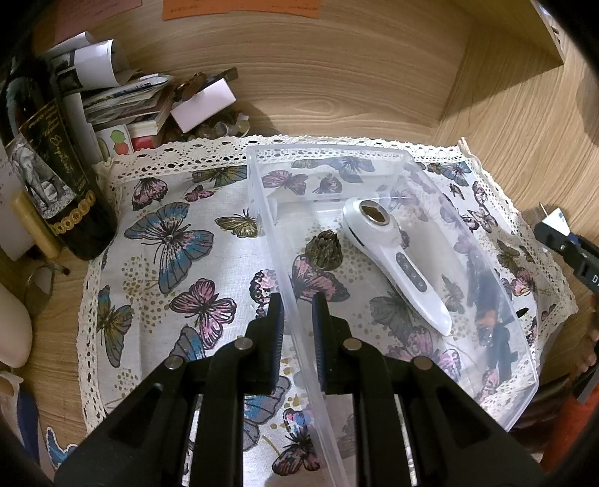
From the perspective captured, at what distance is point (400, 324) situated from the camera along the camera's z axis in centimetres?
17.3

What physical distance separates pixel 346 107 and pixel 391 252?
0.280 metres

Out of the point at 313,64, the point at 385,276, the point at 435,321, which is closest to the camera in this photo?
the point at 435,321

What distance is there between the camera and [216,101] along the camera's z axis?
0.692 feet

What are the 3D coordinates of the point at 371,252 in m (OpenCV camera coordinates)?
(0.062, 0.009, 0.193)

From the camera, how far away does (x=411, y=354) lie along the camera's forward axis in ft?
0.514

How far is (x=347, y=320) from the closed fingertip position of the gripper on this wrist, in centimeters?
6.2

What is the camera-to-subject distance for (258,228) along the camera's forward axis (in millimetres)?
209

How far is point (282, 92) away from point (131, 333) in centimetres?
34.8

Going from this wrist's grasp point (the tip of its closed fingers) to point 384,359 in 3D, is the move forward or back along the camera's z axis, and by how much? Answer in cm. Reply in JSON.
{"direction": "back", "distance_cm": 5.8}

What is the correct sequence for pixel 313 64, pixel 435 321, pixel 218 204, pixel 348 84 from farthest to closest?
pixel 348 84 → pixel 313 64 → pixel 218 204 → pixel 435 321

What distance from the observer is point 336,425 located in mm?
120

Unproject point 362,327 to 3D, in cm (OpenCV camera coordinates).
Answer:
(5.0, 6.7, 16.9)

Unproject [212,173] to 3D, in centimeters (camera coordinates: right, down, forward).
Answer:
(-9.9, -7.8, 23.9)

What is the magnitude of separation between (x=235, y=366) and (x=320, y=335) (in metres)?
0.036

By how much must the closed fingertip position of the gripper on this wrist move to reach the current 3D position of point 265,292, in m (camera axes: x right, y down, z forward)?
(-0.026, 0.004, 0.045)

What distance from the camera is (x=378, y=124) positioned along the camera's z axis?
379mm

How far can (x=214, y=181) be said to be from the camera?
0.235 m

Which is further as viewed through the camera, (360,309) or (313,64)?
(313,64)

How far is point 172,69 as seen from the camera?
204 mm

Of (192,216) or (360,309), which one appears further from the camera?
(192,216)

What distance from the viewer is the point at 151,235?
7.25 inches

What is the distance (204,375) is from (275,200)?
7.14 inches

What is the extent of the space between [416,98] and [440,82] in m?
0.075

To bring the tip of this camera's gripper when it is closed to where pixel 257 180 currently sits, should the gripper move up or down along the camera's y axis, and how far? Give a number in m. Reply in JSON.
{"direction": "up", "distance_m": 0.075}

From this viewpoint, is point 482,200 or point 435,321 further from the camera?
point 482,200

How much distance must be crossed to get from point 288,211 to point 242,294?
10.0 cm
